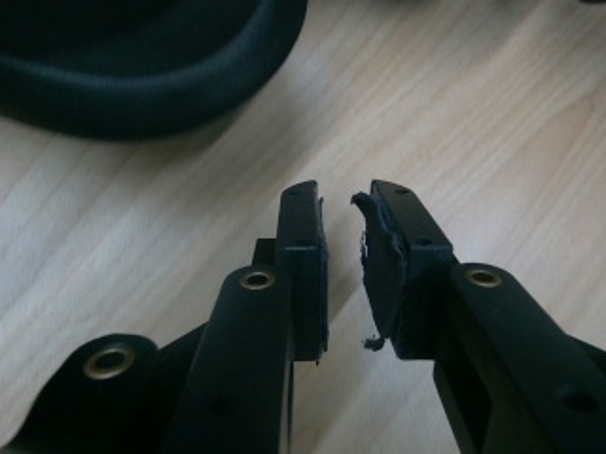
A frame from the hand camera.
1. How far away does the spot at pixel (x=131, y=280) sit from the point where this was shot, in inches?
4.4
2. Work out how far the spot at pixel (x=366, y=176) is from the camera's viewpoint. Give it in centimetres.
12.6
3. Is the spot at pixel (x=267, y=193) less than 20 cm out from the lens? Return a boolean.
True
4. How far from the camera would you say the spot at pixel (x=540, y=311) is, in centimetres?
6.3
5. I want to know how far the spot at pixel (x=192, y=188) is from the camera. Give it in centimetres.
11.9
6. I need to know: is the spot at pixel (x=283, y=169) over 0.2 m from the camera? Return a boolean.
False
